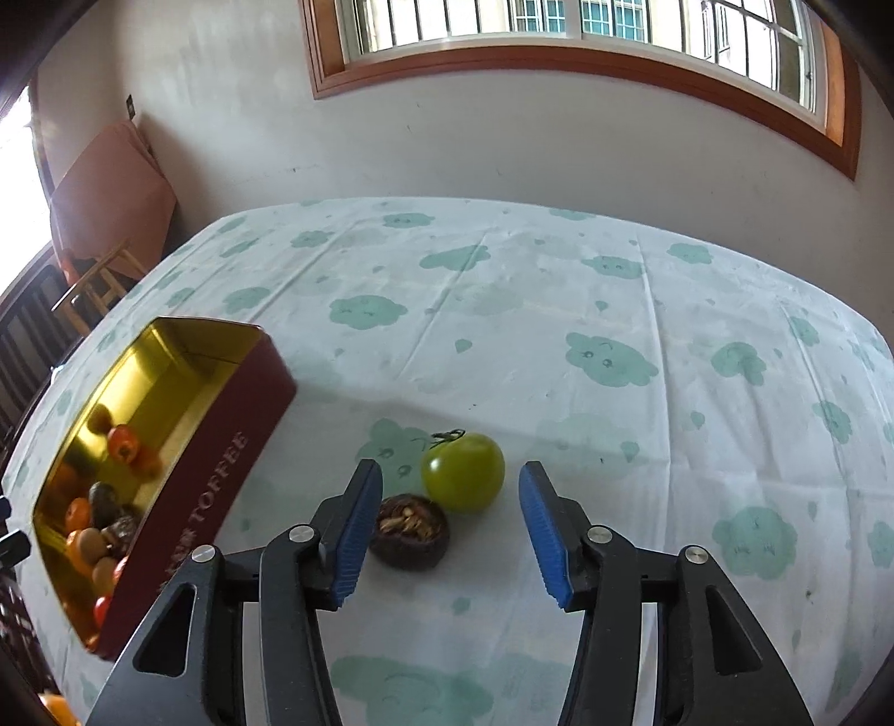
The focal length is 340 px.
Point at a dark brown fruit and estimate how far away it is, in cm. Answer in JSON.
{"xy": [409, 531], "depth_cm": 12.9}
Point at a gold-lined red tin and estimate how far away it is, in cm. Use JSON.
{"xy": [224, 425], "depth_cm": 15.2}
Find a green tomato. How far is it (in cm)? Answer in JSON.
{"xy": [462, 472], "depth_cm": 13.6}
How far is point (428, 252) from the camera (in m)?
0.317
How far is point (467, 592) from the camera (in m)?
0.126
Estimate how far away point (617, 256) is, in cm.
29.3
